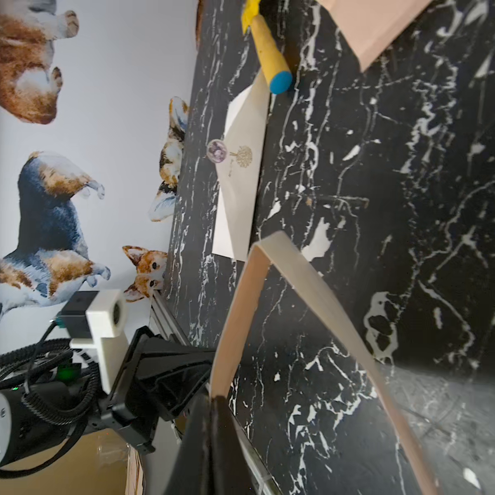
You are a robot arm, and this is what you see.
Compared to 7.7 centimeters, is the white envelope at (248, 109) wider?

no

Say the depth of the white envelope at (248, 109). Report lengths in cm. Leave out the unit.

33.2

